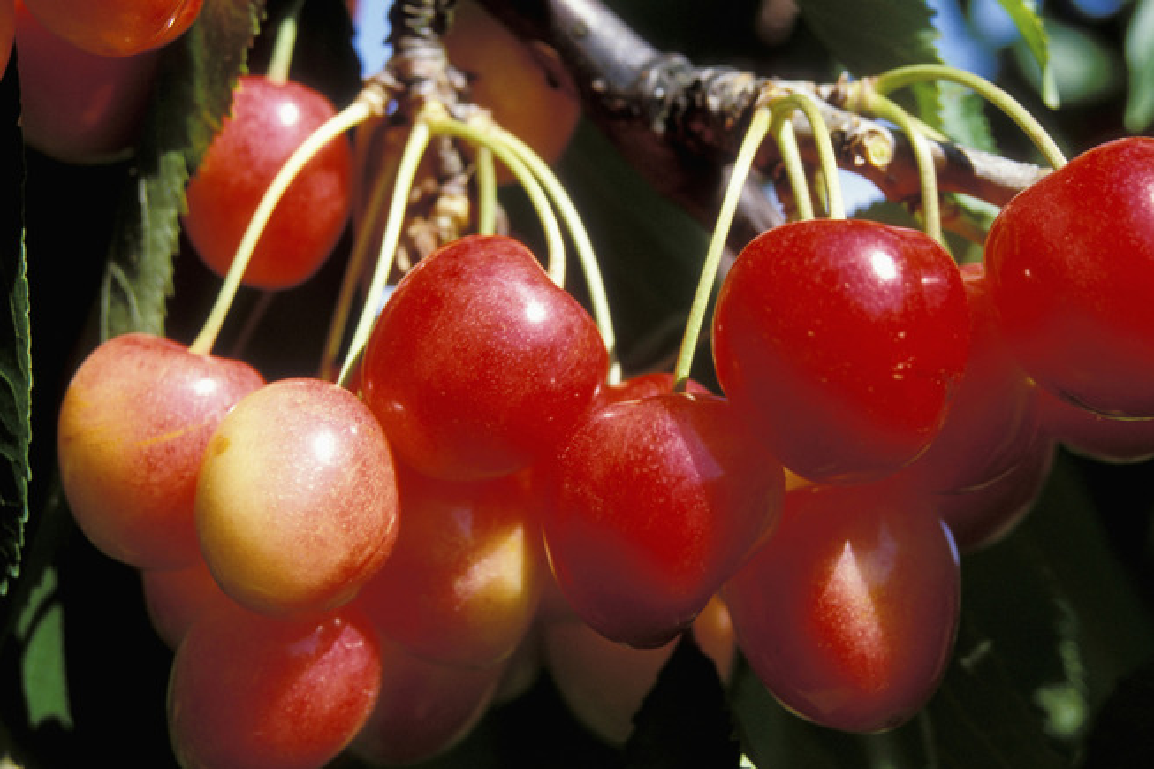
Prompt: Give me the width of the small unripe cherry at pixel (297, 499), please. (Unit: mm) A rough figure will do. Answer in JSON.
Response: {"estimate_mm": 18}

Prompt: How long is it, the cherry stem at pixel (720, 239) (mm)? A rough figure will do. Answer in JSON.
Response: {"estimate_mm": 28}

